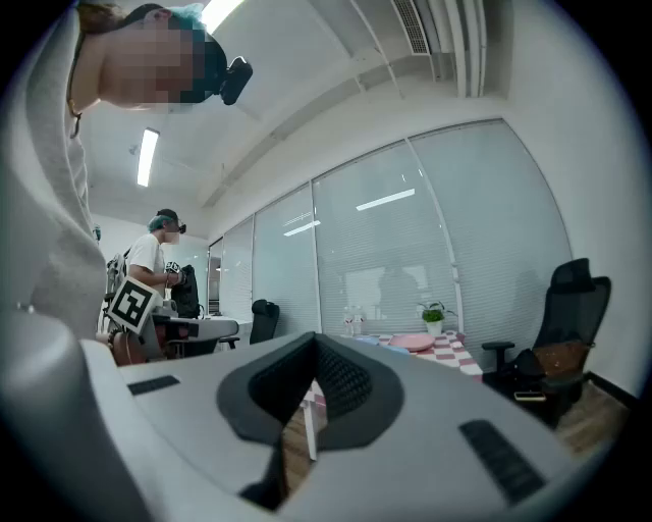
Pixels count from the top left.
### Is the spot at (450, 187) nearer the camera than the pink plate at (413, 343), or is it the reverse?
pink plate at (413, 343)

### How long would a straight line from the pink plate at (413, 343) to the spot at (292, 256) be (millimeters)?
1325

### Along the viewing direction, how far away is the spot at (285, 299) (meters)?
1.625

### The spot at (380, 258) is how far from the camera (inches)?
45.0

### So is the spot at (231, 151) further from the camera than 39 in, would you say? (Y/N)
Y

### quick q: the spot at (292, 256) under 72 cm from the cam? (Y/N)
N

